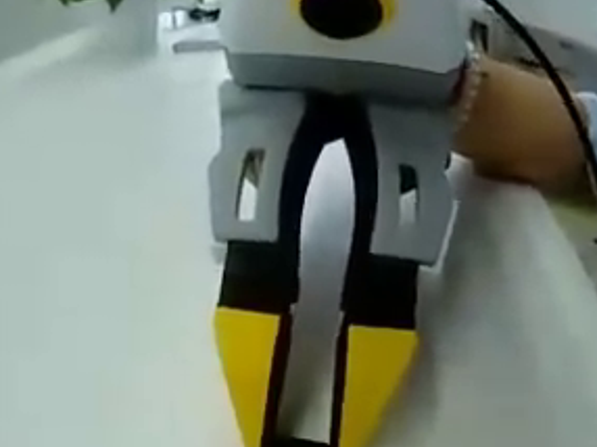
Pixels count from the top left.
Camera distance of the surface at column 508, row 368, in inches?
6

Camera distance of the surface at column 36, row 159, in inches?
13

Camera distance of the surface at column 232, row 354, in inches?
5

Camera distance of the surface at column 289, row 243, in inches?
6

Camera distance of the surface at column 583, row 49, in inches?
69

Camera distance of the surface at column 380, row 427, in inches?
5

